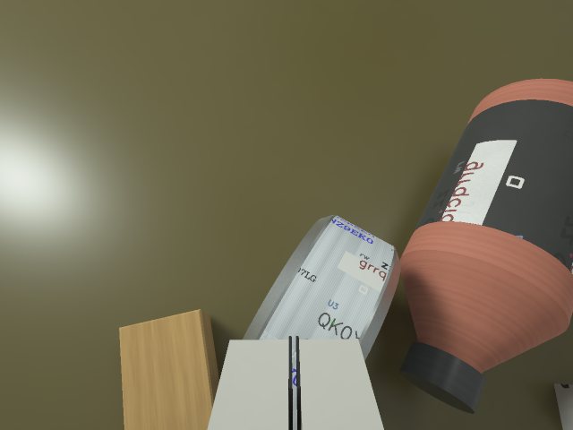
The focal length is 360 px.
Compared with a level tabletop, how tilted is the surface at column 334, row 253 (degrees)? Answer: 23
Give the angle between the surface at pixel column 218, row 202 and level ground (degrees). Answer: 0
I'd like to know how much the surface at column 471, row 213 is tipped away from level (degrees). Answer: 38
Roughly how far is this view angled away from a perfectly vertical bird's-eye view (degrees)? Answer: 23
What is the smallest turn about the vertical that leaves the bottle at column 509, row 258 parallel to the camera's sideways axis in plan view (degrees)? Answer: 59
